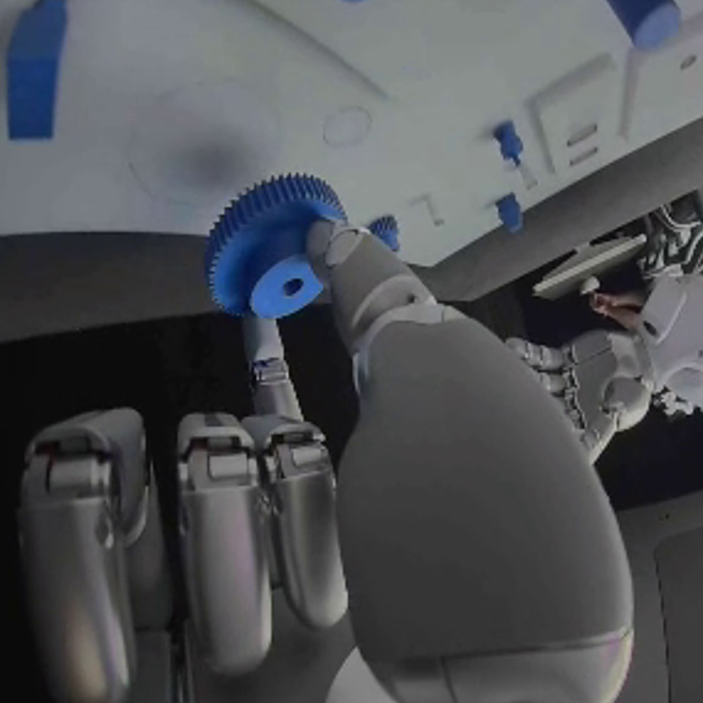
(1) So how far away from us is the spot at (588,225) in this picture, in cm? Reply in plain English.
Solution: The camera sees the spot at (588,225) at a depth of 42.3cm.
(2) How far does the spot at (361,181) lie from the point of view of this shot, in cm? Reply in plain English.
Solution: The z-distance from the camera to the spot at (361,181) is 17.4cm.
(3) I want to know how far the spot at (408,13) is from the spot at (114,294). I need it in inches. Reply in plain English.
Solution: The distance of the spot at (408,13) from the spot at (114,294) is about 7.6in.
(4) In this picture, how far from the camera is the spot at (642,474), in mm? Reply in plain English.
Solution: Seen from the camera, the spot at (642,474) lies at a depth of 2259mm.
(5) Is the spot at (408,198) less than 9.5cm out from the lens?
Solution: No
